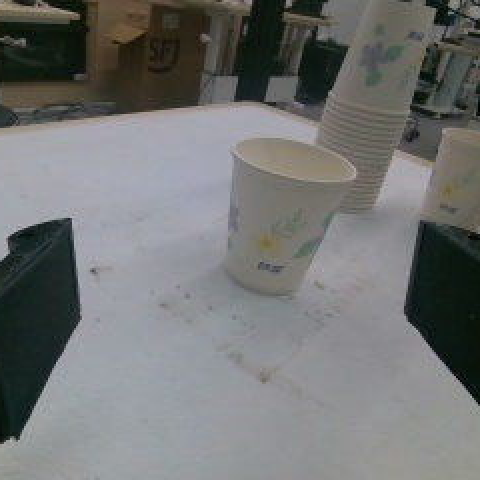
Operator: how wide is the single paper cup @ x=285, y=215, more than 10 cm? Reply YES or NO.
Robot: NO
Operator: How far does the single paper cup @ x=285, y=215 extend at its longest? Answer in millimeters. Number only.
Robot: 99
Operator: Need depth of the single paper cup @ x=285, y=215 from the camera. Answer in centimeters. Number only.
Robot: 23.7
